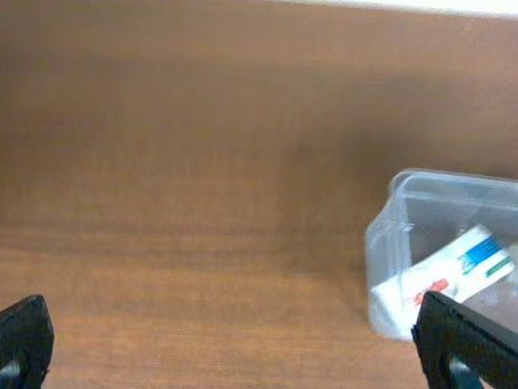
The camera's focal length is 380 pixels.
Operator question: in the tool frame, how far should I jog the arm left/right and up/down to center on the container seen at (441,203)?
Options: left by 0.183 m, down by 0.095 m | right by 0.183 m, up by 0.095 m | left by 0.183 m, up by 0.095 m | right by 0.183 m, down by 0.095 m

right by 0.183 m, down by 0.095 m

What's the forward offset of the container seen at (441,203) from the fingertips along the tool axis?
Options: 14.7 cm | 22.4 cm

22.4 cm

